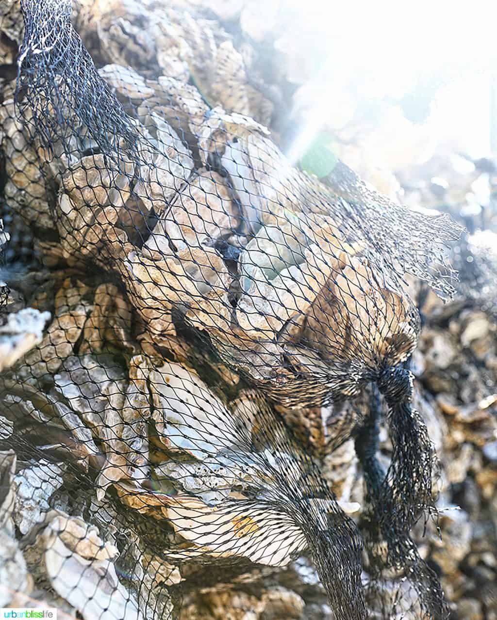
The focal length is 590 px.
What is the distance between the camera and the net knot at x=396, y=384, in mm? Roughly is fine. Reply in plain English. Roughly 559 millimeters.
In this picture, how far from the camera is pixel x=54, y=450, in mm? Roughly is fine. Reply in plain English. Depth: 491 millimeters.
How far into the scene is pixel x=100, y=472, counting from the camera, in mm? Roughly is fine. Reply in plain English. It's 484 millimeters away.
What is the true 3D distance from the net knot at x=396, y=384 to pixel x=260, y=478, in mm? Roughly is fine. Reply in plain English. I'd say 158 millimeters.
